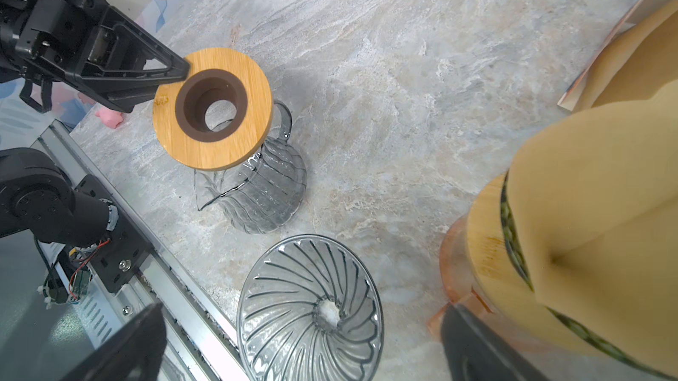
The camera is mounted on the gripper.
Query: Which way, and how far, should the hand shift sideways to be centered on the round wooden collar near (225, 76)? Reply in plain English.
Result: About 6.4 centimeters to the left, I think.
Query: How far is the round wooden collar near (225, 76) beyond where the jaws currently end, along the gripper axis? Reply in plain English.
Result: Around 18.3 centimeters forward.
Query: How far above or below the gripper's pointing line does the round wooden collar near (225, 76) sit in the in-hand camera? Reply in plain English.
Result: That's 3.5 centimeters up, gripper frame.
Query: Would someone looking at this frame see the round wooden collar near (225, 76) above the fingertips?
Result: Yes.
